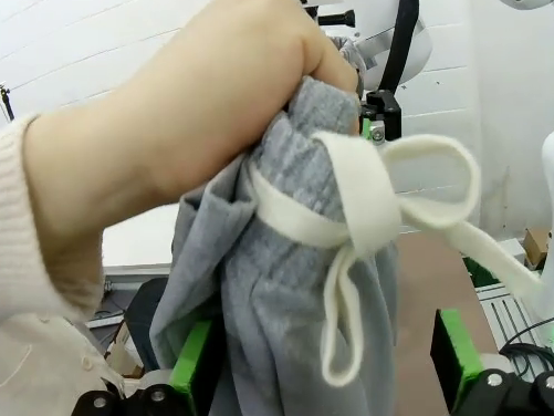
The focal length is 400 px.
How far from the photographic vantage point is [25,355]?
46.6 cm

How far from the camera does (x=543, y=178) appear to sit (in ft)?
5.49

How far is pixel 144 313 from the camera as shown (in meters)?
1.25

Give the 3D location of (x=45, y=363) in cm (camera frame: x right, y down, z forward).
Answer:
(-34.3, 23.3, 49.5)

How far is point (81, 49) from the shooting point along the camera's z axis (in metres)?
1.62

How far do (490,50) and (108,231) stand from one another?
1.62 metres

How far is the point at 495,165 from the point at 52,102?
7.220 feet

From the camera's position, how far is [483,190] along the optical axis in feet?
5.74

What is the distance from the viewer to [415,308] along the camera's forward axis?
688 mm

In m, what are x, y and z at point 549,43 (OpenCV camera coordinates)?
(1.190, -0.707, 1.355)

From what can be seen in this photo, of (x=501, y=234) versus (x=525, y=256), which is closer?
(x=525, y=256)

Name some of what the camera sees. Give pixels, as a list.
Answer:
- grey cloth [284, 342]

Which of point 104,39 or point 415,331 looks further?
point 104,39

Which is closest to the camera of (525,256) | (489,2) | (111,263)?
(111,263)

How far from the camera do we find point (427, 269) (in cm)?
77.1

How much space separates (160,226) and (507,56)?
1514 mm

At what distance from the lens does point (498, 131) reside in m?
1.59

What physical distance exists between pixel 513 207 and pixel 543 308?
1.26m
